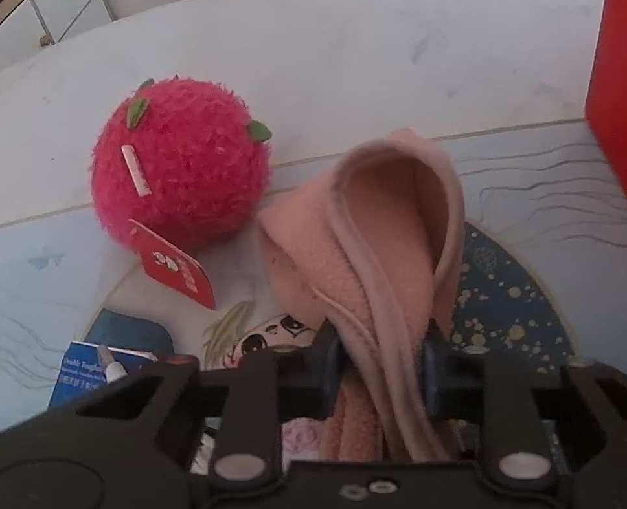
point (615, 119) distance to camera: 20 cm
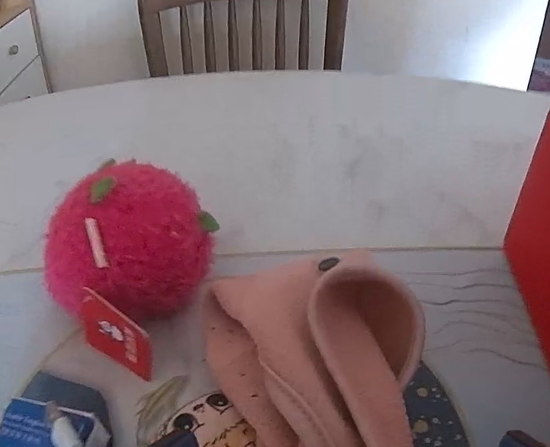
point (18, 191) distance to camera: 39 cm
